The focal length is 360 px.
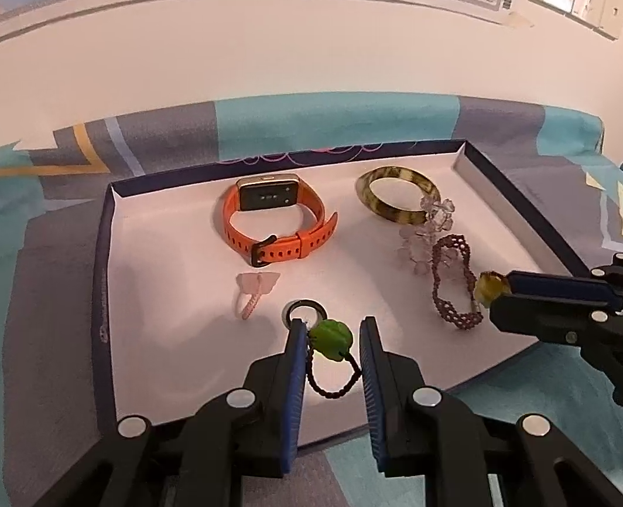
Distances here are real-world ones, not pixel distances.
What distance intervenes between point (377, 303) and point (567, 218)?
9.12 inches

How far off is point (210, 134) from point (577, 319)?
28.0 cm

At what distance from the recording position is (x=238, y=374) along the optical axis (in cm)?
16.9

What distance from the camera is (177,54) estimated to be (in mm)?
241

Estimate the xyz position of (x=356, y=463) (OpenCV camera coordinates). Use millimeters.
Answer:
(19, 97, 145)

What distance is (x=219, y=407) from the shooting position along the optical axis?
78 millimetres

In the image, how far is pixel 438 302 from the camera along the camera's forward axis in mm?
202

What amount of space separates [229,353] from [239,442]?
10.9 cm

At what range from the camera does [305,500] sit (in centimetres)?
13.2

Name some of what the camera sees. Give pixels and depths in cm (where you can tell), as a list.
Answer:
- black ring (304,310)
- tray (106,269): 17.9 cm
- green charm (329,339): 13.0 cm

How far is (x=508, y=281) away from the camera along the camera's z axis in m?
0.147

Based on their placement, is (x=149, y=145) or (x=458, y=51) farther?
(x=458, y=51)

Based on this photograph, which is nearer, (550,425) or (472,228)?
(550,425)

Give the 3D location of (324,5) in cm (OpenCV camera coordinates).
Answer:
(0.8, -20.6, 24.9)

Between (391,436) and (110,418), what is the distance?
11.9 cm

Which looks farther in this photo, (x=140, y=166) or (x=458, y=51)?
(x=458, y=51)

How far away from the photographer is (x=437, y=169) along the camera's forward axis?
30.5 centimetres

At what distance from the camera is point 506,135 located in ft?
1.287
